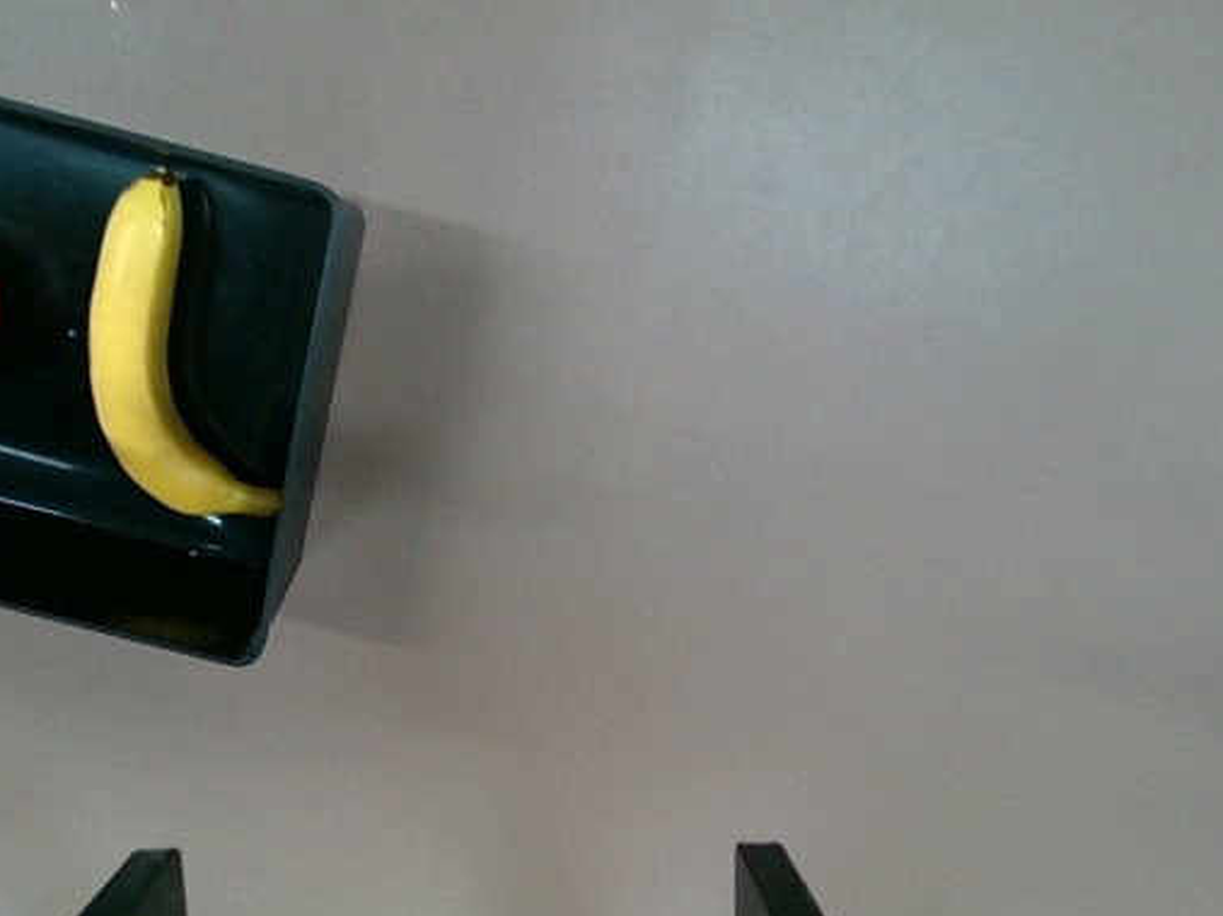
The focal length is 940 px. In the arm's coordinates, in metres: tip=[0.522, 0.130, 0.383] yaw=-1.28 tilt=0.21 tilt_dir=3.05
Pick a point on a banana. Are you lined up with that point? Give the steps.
Banana: at (143, 351)
Where the gripper would land: (550, 422)
Offset right in the picture: about -0.213 m
Offset up in the picture: about 0.045 m
Picture right, in the arm's axes = (cos(yaw), sin(yaw)) = (cos(-1.28), sin(-1.28)) = (0.287, -0.958)
Picture up, in the arm's axes = (-sin(yaw), cos(yaw)) = (0.958, 0.287)
Move = offset right * picture right + offset up * picture up = -0.213 * (0.287, -0.958) + 0.045 * (0.958, 0.287) = (-0.018, 0.217) m
New position = tip + move = (0.522, 0.130) + (-0.018, 0.217) = (0.504, 0.347) m
Distance to move = sqrt((-0.018)^2 + 0.217^2) = 0.218 m
Lined up (within 0.02 m)? 0.218 >= 0.02, so no
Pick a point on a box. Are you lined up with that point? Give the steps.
Box: at (296, 436)
Where the gripper would land: (550, 422)
Offset right in the picture: about -0.114 m
Offset up in the picture: about 0.013 m
Picture right, in the arm's axes = (cos(yaw), sin(yaw)) = (cos(-1.28), sin(-1.28)) = (0.287, -0.958)
Picture up, in the arm's axes = (-sin(yaw), cos(yaw)) = (0.958, 0.287)
Move = offset right * picture right + offset up * picture up = -0.114 * (0.287, -0.958) + 0.013 * (0.958, 0.287) = (-0.020, 0.113) m
New position = tip + move = (0.522, 0.130) + (-0.020, 0.113) = (0.502, 0.243) m
Distance to move = sqrt((-0.020)^2 + 0.113^2) = 0.115 m
Lined up (within 0.02 m)? 0.115 >= 0.02, so no
